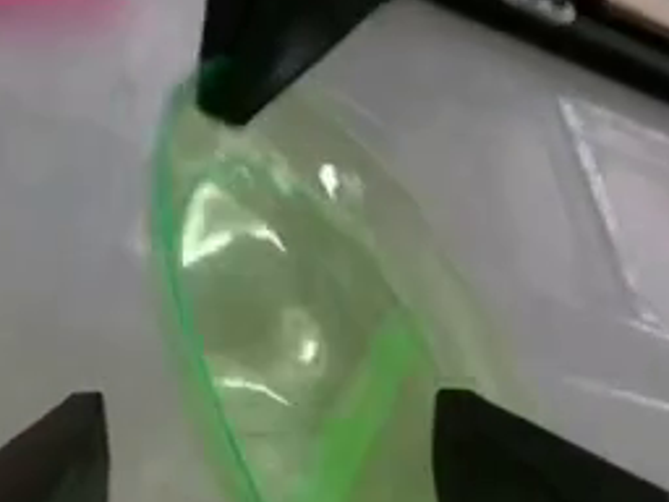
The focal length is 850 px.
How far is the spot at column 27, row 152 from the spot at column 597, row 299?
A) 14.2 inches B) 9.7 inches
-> B
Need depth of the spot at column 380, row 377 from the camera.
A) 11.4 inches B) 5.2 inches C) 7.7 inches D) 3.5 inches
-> A
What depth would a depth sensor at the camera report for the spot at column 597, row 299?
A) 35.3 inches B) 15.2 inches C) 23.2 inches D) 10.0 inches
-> B
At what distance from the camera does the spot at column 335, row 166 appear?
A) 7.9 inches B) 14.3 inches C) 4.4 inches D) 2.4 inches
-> B
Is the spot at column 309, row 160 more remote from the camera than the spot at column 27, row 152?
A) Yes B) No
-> A
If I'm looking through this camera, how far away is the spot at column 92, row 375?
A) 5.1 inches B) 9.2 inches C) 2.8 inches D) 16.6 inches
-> B
